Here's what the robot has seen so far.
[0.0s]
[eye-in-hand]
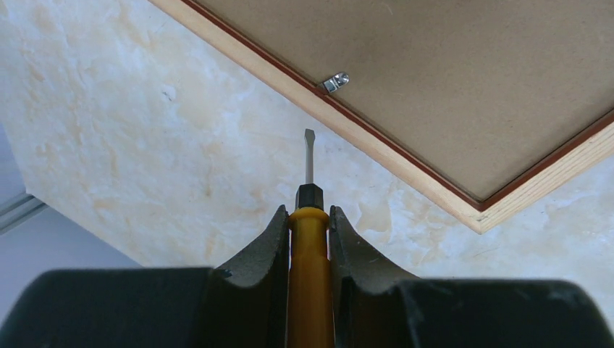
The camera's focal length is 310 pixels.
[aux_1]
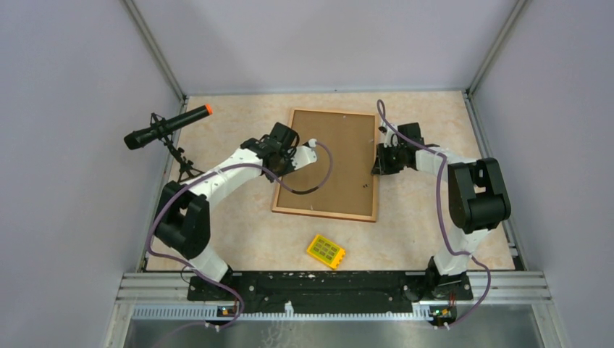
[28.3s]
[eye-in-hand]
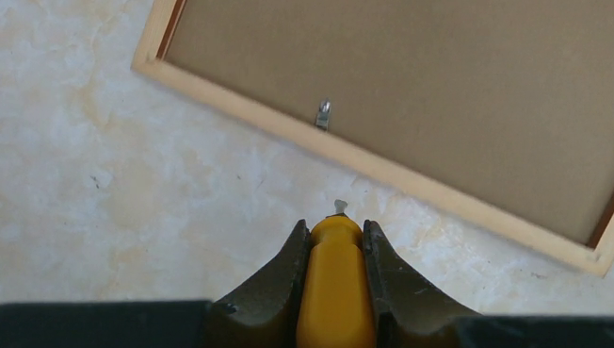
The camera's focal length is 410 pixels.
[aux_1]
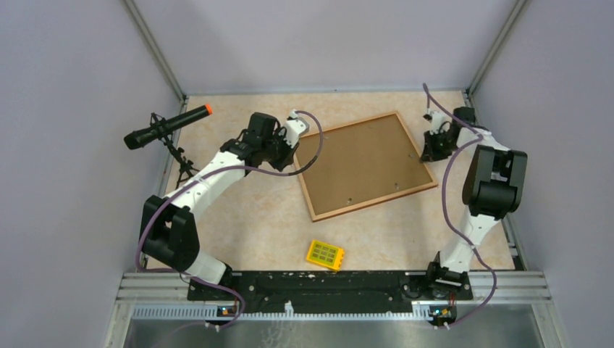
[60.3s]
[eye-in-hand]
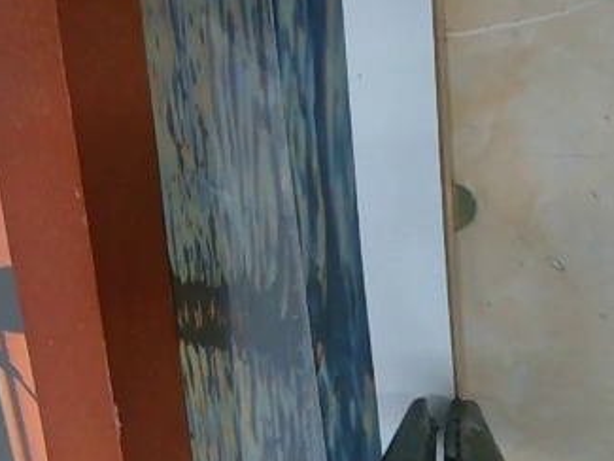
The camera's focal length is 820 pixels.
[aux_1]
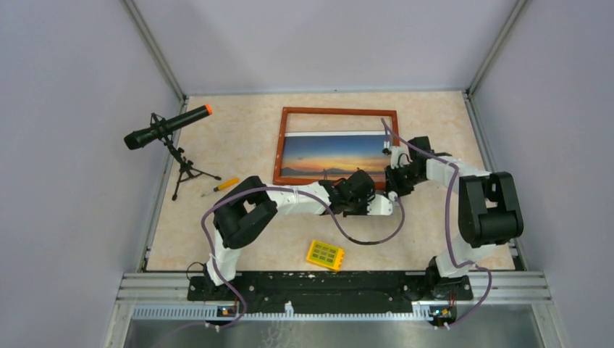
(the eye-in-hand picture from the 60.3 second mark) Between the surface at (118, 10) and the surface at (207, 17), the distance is 1.7 centimetres.
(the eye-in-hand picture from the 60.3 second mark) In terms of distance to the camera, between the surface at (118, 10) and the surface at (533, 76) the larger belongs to the surface at (118, 10).
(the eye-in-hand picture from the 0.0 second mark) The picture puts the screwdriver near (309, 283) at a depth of 10.5 centimetres.
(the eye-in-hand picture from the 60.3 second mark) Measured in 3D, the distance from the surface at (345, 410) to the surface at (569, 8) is 8.4 centimetres.
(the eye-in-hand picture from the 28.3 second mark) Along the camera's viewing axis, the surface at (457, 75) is 25.4 centimetres out.
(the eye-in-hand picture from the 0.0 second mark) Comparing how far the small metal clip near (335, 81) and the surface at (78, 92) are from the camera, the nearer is the small metal clip near (335, 81).
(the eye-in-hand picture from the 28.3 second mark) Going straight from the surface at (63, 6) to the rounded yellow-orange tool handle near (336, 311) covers 31.4 centimetres.
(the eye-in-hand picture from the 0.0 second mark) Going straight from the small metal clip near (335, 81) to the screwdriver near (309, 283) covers 13.1 centimetres.
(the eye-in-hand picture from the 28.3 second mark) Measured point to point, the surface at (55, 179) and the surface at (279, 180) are 16.7 centimetres apart.
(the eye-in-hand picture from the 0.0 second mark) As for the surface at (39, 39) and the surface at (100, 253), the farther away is the surface at (100, 253).
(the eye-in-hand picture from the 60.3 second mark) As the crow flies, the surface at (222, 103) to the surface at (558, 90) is 6.2 centimetres.
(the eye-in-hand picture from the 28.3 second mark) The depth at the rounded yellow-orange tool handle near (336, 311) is 8.7 centimetres.
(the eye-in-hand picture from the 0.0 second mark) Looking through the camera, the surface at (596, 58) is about 14.3 centimetres away.
